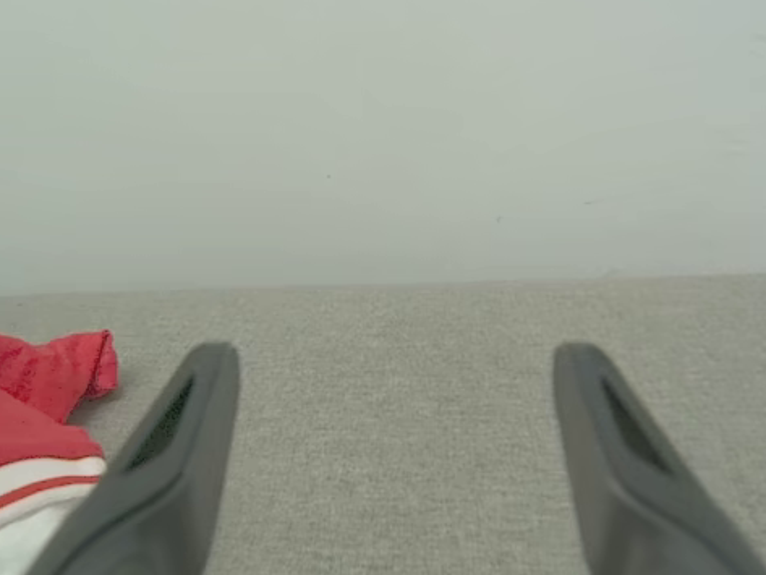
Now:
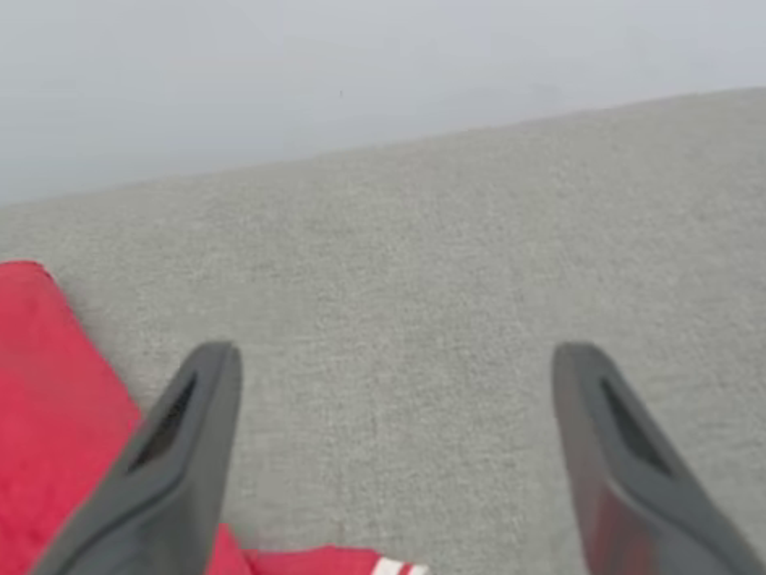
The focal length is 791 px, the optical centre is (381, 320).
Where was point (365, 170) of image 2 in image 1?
[545, 308]
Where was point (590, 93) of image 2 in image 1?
[756, 250]
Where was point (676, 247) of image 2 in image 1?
out of view
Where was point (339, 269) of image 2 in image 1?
[530, 415]
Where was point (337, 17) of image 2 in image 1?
[512, 147]
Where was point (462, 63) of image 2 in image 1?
[629, 206]
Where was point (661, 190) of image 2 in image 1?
out of view
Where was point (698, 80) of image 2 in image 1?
out of view
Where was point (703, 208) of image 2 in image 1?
out of view
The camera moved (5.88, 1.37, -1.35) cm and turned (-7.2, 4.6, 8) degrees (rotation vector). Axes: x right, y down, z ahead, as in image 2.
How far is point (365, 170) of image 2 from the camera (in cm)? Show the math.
Same point in image 1: (545, 308)
Lens distortion: small
Corrected for the turn = (545, 308) rotated by (7.2, -4.6, -8) degrees = (471, 191)
Disparity in x = 471 - 365 = 106 px
Pixels from centre = 471 - 381 = 90 px
Depth = (focal length * move right - pixels from centre * move ahead) / disparity = (791 * 5.88 - 90 * (-1.35)) / 106 = (4651.08 - (-121.5)) / 106 = 4772.58 / 106 = 45.0 cm
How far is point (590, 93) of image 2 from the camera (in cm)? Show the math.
Same point in image 1: (756, 250)
Lens distortion: small
Corrected for the turn = (756, 250) rotated by (7.2, -4.6, -8) degrees = (669, 105)
Disparity in x = 669 - 590 = 79 px
Pixels from centre = 669 - 381 = 288 px
Depth = (focal length * move right - pixels from centre * move ahead) / disparity = (791 * 5.88 - 288 * (-1.35)) / 79 = (4651.08 - (-388.8)) / 79 = 5039.88 / 79 = 63.8 cm
